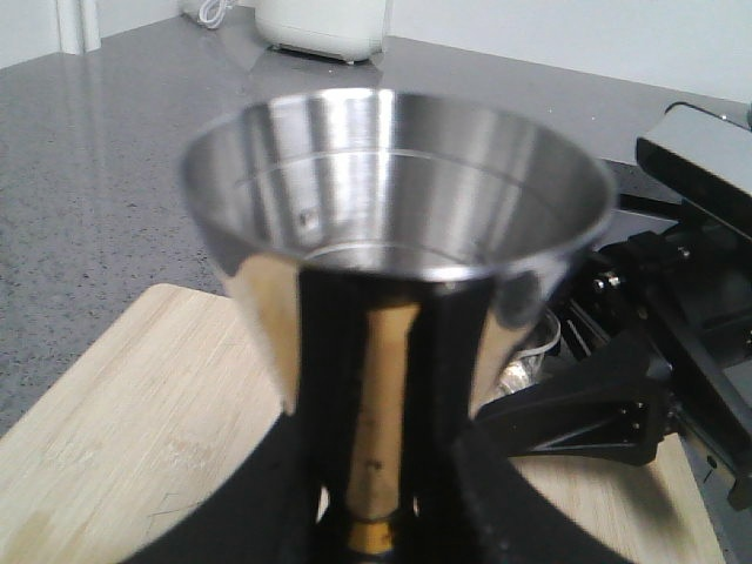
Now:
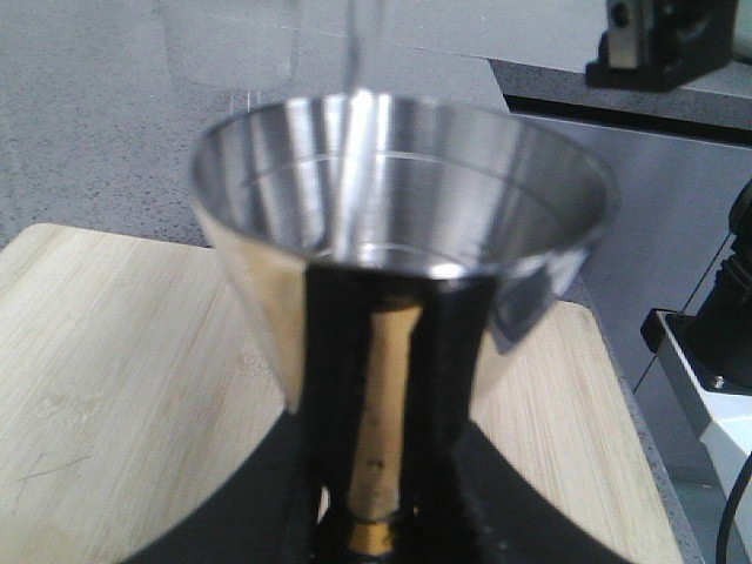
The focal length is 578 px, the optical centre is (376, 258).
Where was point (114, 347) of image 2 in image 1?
[227, 401]
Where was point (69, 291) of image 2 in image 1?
[188, 347]
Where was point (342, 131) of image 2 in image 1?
moved
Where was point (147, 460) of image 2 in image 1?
hidden
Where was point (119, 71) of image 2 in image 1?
hidden
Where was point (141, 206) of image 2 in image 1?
hidden
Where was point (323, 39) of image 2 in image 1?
hidden
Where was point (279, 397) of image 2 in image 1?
hidden
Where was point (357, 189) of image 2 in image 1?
moved
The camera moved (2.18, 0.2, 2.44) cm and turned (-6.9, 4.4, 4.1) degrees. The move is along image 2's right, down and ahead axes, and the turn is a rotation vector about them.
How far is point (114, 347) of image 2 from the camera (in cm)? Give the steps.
Match in image 1: (227, 401)
Lens distortion: small
With the camera's turn undone = (227, 401) rotated by (6.9, -4.4, -4.1) degrees = (191, 343)
Shift in x = 191 - 114 = 77 px
Pixels from centre = 191 - 376 = -185 px
Depth = (focal length · move right - pixels from centre · move ahead) / shift = (578 · 2.18 - (-185) · 2.44) / 77 = (1260.04 - (-451.4)) / 77 = 1711.44 / 77 = 22.2 cm
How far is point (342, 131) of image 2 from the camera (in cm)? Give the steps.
Match in image 1: it moved, so can't triangulate
Depth by eye ≈ 11.9 cm
